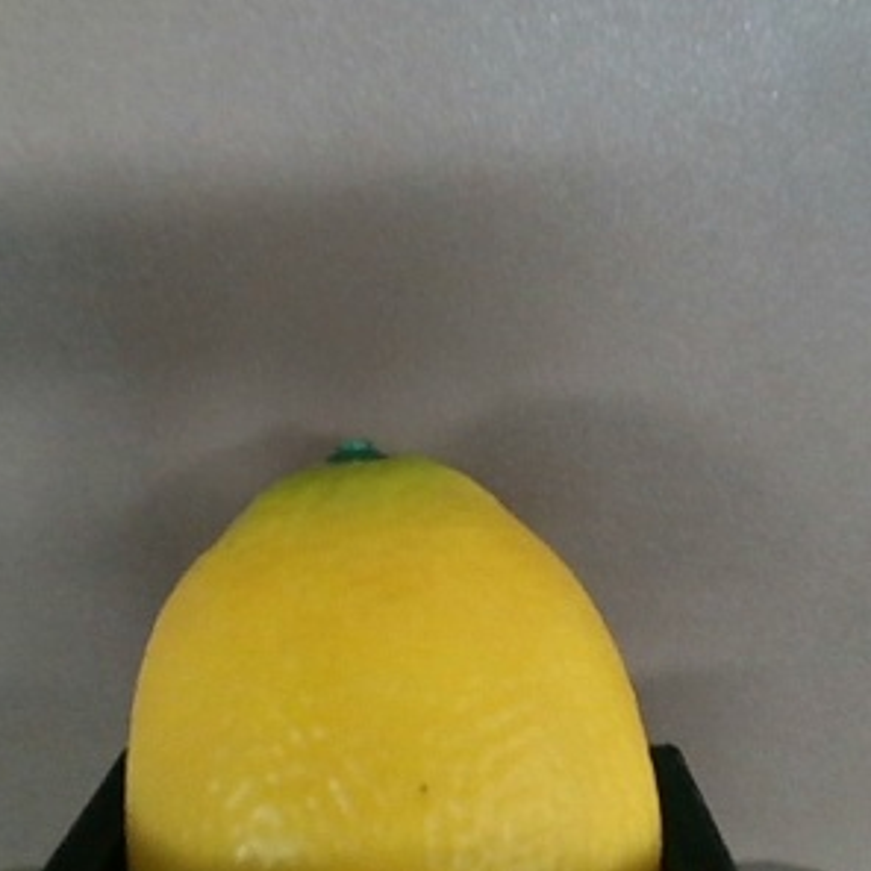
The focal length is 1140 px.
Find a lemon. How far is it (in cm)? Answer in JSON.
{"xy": [395, 813], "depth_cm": 11.7}
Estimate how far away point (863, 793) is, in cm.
19.0
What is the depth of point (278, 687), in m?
0.124
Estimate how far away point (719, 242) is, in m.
0.171
